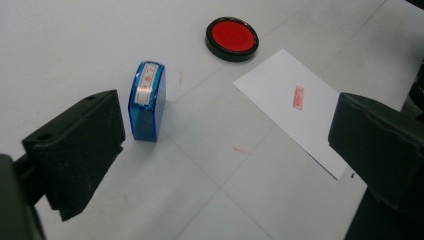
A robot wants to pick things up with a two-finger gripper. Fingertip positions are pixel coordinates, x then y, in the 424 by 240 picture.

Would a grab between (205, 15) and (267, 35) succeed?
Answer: No

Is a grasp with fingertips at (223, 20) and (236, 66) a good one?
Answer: Yes

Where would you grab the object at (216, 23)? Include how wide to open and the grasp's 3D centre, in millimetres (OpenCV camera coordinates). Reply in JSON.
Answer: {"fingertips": [[198, 30], [263, 53]], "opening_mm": 89, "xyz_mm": [25, -102, 281]}

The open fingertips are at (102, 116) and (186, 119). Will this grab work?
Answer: Yes

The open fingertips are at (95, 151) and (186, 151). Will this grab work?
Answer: No

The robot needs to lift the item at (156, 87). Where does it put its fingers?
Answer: [[123, 100], [173, 108]]

